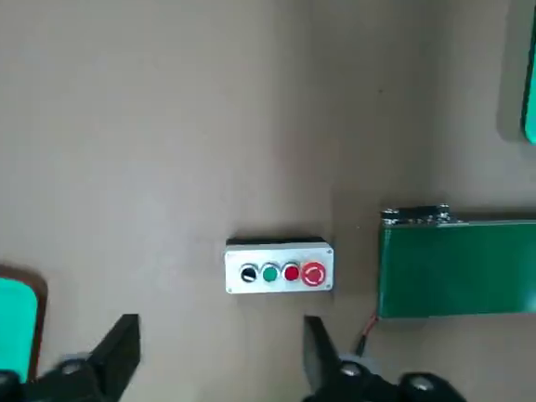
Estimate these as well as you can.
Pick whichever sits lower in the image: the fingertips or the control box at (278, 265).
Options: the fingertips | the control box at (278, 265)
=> the fingertips
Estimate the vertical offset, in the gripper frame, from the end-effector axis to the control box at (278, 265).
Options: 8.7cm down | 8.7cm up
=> 8.7cm down
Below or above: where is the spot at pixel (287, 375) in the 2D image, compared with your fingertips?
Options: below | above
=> below
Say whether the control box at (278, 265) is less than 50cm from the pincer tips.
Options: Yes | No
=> Yes
